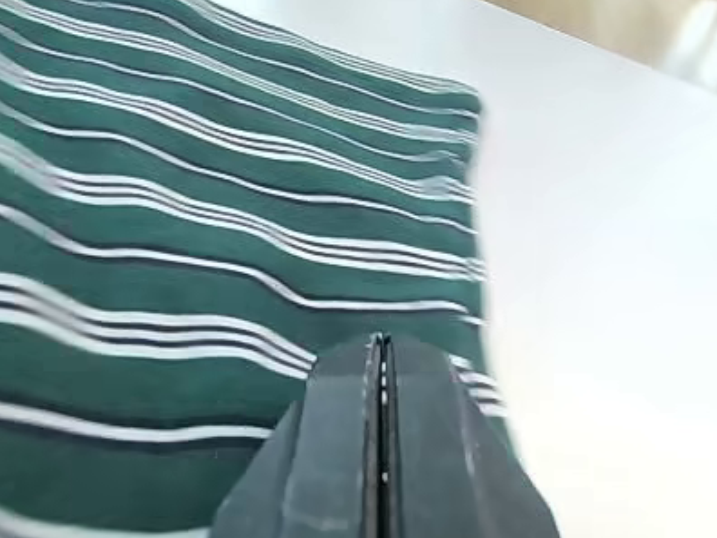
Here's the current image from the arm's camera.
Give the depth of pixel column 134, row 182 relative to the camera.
138 mm
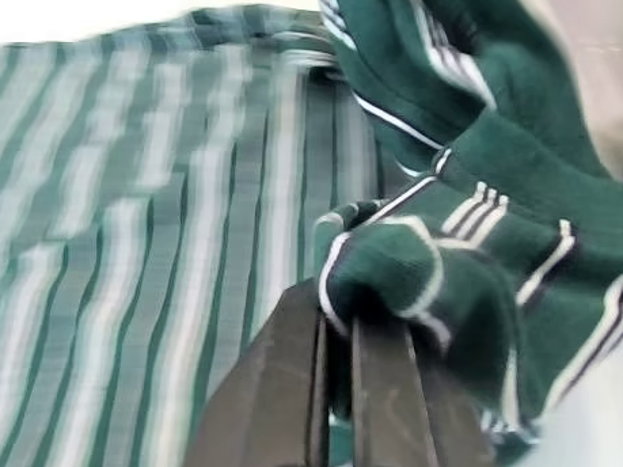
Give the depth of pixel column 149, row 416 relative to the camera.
168 mm
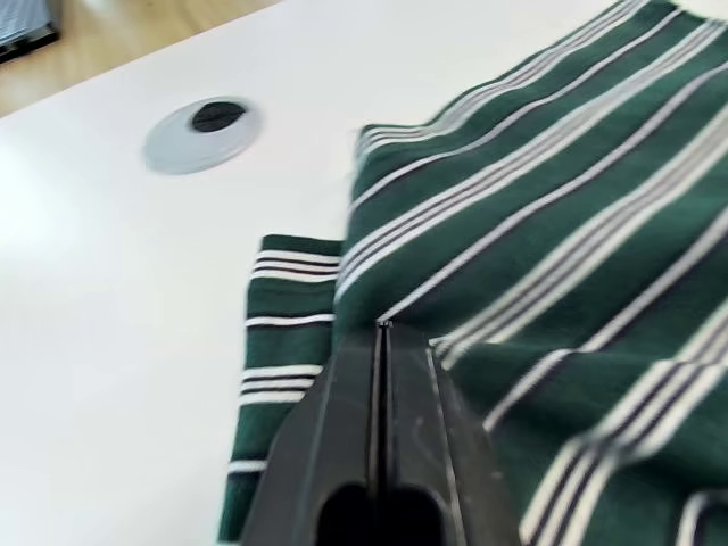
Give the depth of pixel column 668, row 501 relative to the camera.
64 mm
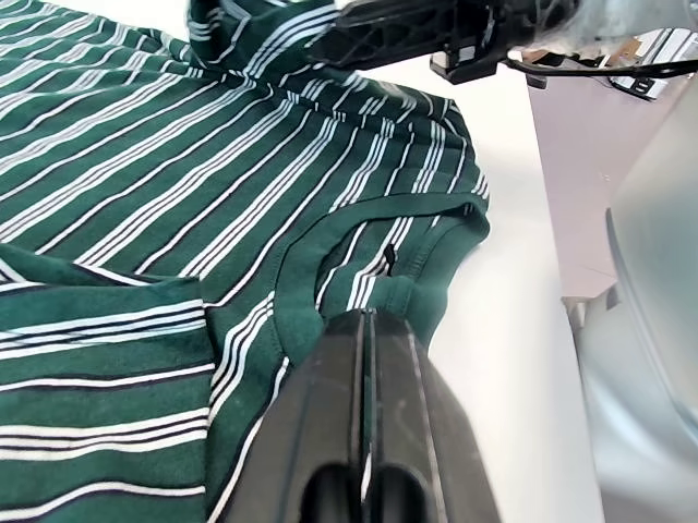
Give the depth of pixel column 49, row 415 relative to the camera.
91 mm
